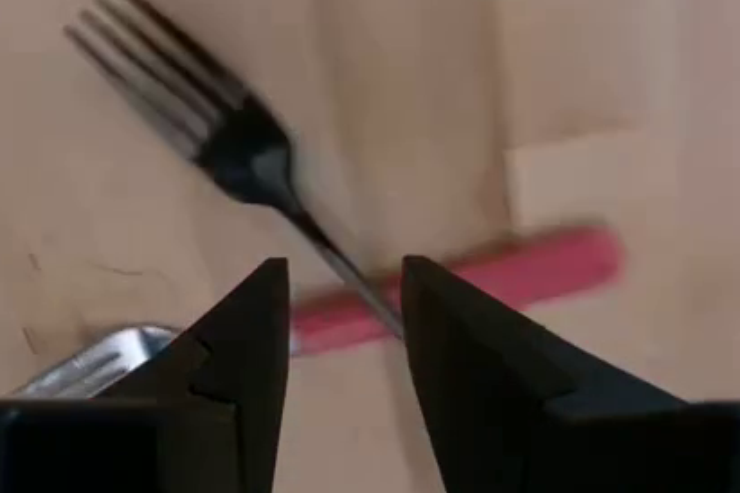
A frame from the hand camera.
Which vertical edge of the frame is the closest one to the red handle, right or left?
right
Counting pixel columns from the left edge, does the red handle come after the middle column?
yes
